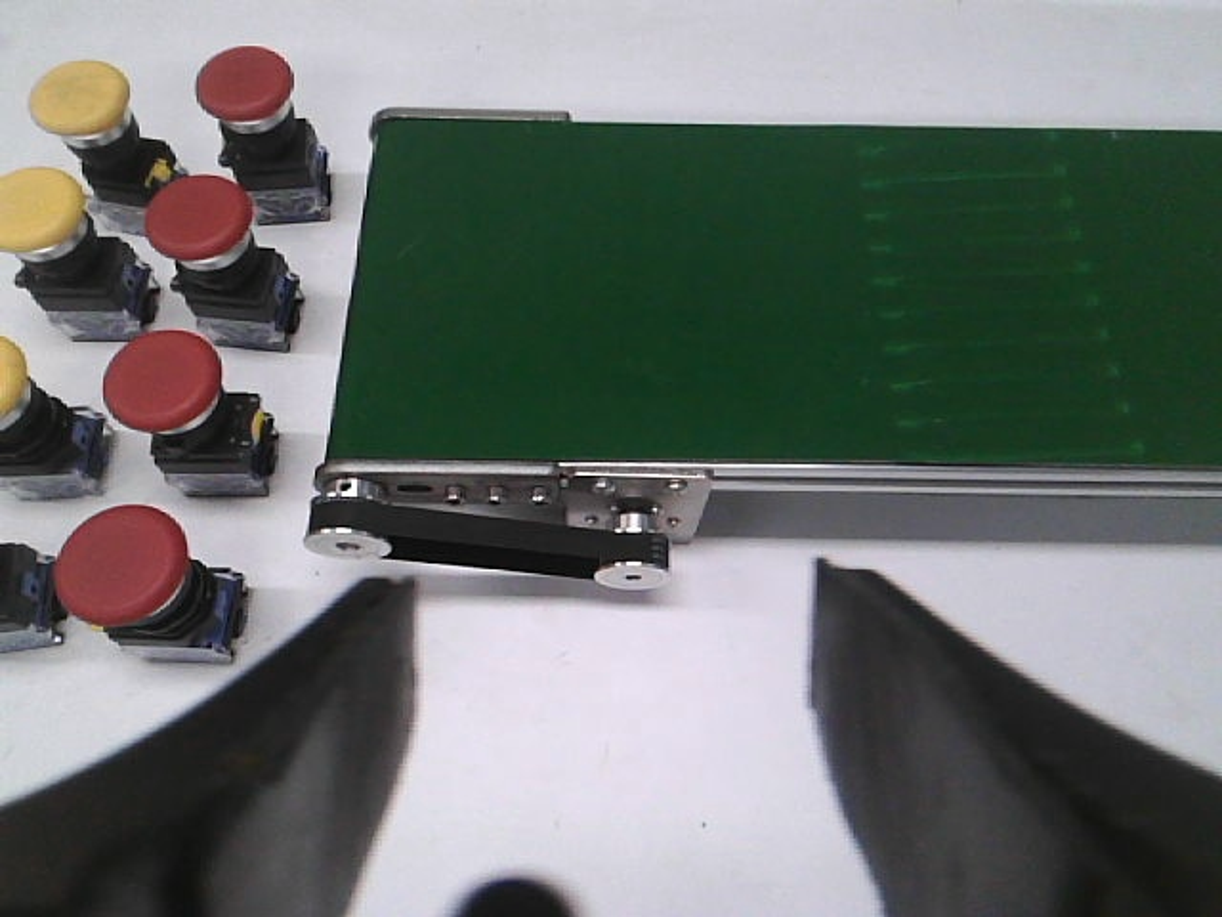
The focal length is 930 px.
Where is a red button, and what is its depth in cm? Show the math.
Pixel: (125, 562)
Edge pixels: (94, 518), (149, 614)
Size in pixels = √((149 − 94)² + (614 − 518)²) = 111 px
Physical size ≈ 3.6 cm
Distance = focal length × physical size ÷ size in pixels = 930 × 3.6 ÷ 111 = 30.2 cm
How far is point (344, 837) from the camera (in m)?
0.10
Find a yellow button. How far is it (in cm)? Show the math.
Pixel: (79, 100)
Edge pixels: (31, 98), (128, 98)
Size in pixels = 128 − 31 = 97 px
Physical size ≈ 3.7 cm
Distance = focal length × physical size ÷ size in pixels = 930 × 3.7 ÷ 97 = 35.5 cm
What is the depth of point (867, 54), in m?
0.49
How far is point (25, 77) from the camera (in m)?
0.47
